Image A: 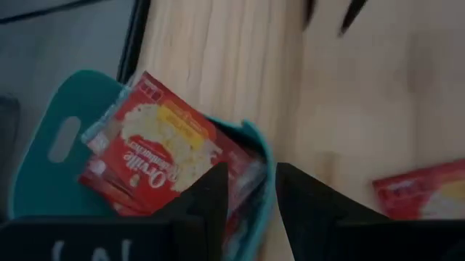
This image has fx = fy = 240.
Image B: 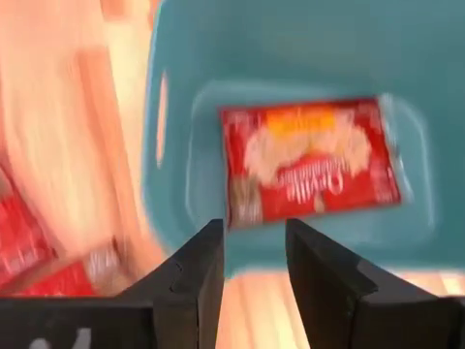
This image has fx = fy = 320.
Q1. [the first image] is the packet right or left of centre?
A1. Left

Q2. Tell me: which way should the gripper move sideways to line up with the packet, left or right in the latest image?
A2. Right

